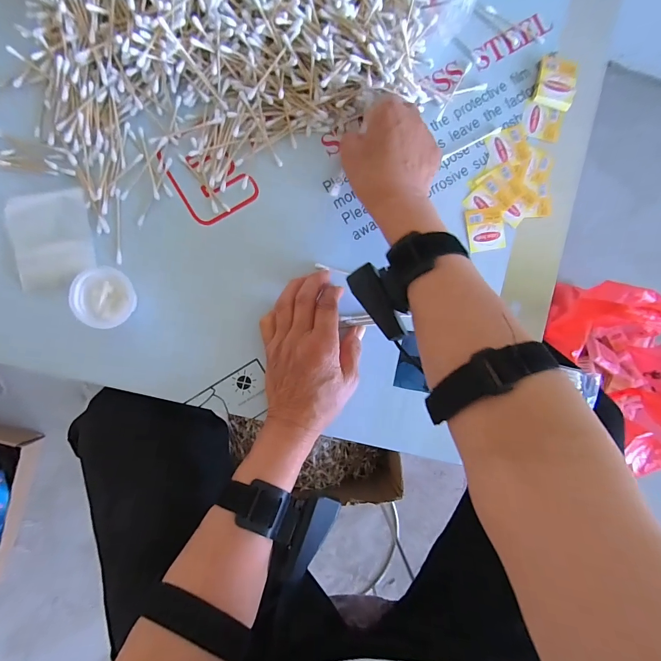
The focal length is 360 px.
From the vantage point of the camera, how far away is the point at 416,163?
0.992 feet

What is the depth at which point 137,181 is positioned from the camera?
34.3 centimetres

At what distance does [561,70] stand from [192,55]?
1.208ft

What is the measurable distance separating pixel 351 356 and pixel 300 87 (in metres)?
0.260

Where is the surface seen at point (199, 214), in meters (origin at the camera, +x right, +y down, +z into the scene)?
(-0.129, -0.114, 0.351)

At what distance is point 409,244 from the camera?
0.270 m

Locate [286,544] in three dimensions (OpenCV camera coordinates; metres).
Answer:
(-0.036, 0.173, 0.289)

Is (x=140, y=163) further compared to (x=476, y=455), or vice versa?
(x=140, y=163)

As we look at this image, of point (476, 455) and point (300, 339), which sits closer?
point (476, 455)

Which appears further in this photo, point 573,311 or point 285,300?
point 573,311

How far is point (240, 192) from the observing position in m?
0.352

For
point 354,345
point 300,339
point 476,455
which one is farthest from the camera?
point 354,345

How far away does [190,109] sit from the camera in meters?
0.347

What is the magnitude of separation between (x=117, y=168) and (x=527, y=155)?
414mm

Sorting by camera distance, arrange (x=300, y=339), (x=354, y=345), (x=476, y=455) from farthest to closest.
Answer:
(x=354, y=345)
(x=300, y=339)
(x=476, y=455)

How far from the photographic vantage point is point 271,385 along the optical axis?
1.116 feet

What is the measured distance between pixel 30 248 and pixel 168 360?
0.526ft

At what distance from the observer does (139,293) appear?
356mm

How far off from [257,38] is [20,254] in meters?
0.295

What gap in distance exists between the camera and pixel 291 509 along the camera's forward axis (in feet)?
0.983

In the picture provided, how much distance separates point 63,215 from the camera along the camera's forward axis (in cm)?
33.6

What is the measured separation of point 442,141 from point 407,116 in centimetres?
8.9

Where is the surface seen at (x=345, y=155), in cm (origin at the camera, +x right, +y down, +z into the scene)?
(1.3, -15.7, 32.1)
